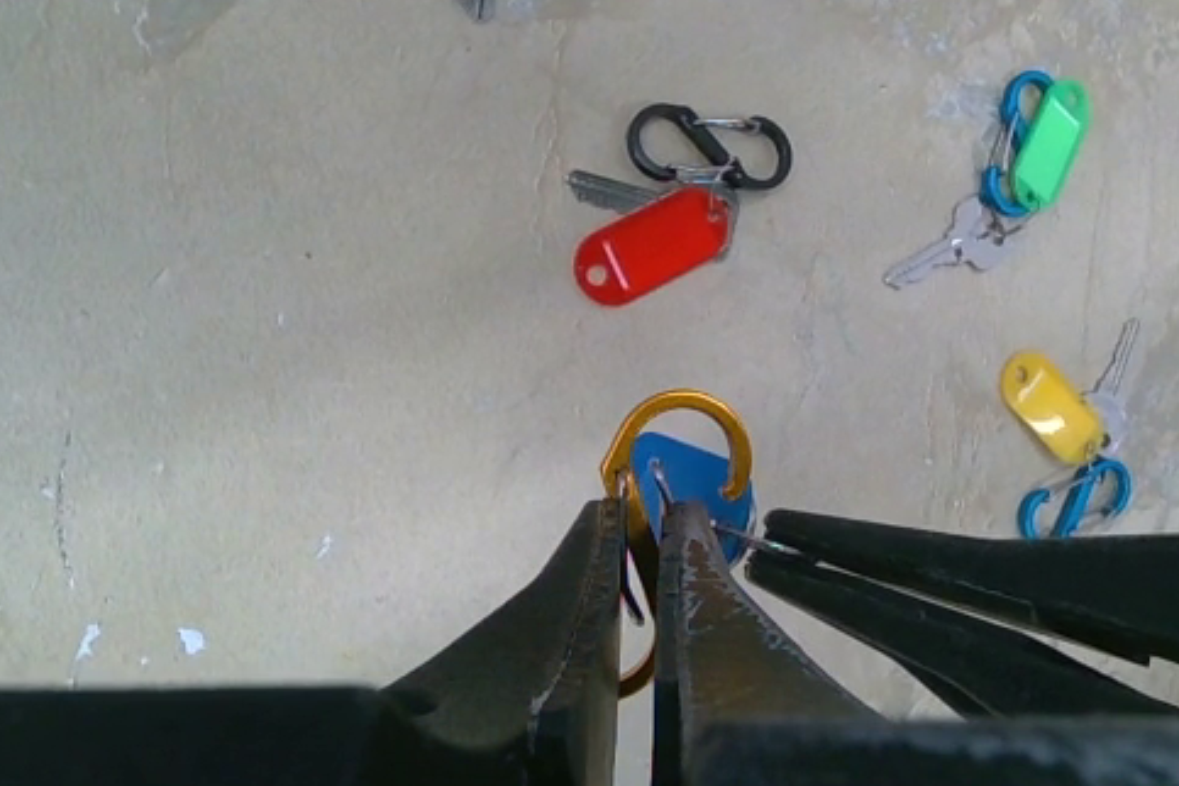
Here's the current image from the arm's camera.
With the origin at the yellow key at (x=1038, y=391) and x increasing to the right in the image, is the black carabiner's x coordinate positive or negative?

Negative.

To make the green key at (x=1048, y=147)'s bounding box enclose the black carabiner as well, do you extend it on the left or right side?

Left.

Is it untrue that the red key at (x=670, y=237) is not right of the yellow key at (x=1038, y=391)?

No.

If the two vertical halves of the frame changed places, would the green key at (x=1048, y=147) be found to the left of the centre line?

Yes.

